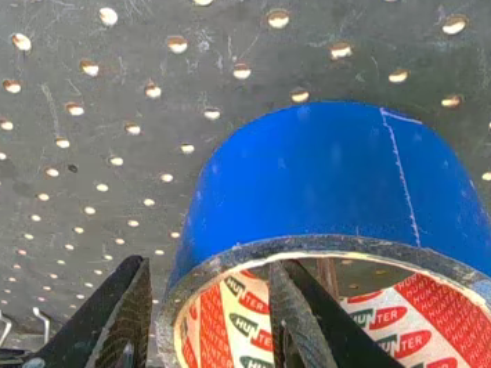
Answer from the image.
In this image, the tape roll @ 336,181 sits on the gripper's right.
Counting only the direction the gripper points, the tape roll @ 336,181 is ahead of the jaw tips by 0.4 inches.
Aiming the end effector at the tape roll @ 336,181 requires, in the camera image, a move up.
